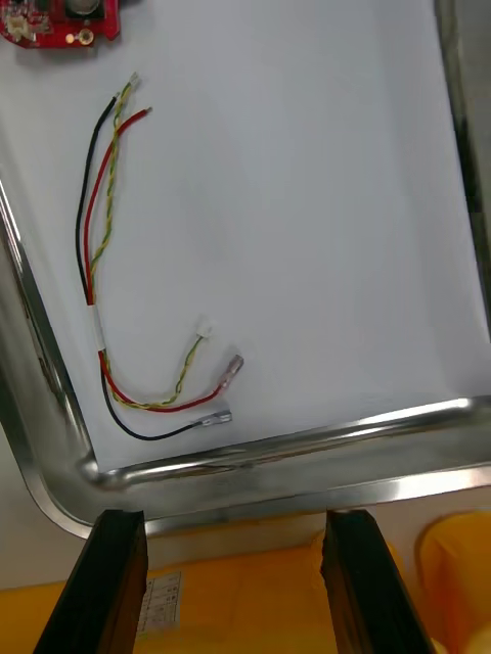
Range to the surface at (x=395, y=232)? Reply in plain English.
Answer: The camera is separated from the surface at (x=395, y=232) by 183 mm.
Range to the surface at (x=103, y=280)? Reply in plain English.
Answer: The camera is separated from the surface at (x=103, y=280) by 201 mm.
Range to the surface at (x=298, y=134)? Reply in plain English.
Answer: The camera is separated from the surface at (x=298, y=134) by 178 mm.
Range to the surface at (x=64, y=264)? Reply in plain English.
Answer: The camera is separated from the surface at (x=64, y=264) by 201 mm.
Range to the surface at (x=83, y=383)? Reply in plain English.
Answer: The camera is separated from the surface at (x=83, y=383) by 215 mm.
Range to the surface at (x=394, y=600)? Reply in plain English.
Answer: The camera is separated from the surface at (x=394, y=600) by 76 mm.
